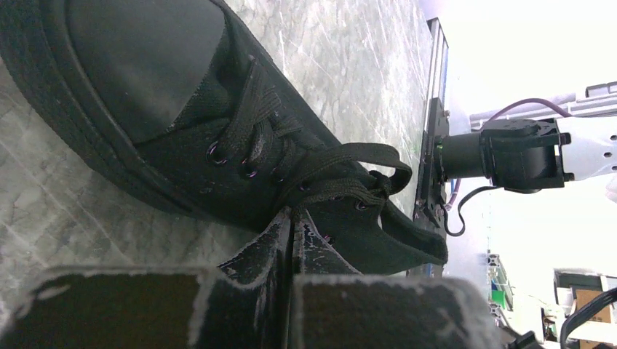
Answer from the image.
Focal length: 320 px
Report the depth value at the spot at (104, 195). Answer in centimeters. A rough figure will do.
12 centimeters

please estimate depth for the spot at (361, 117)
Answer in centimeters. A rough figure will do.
30 centimeters

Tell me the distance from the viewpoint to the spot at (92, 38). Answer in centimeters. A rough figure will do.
8 centimeters

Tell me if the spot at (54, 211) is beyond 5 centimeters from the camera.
yep

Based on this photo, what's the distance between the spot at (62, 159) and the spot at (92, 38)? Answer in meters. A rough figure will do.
0.05 meters

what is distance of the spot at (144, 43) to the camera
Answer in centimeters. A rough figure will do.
9 centimeters

